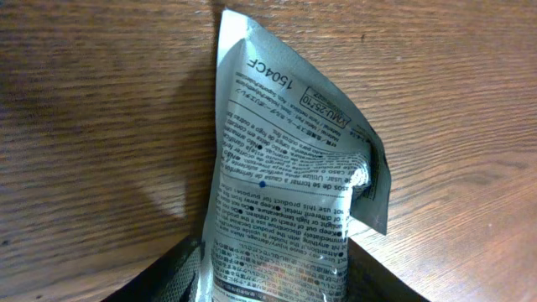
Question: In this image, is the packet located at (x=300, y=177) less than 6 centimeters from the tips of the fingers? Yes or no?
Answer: yes

